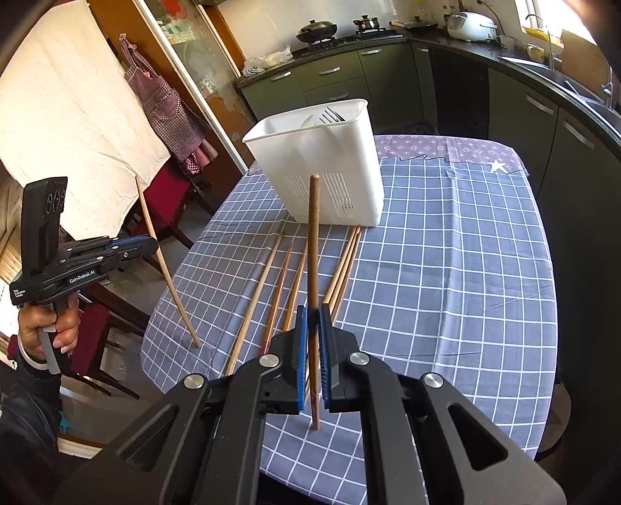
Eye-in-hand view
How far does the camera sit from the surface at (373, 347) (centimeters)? 23
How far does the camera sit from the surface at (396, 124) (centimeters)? 165
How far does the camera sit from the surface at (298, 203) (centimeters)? 32
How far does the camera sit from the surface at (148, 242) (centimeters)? 21
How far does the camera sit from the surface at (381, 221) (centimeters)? 32
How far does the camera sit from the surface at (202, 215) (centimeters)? 186
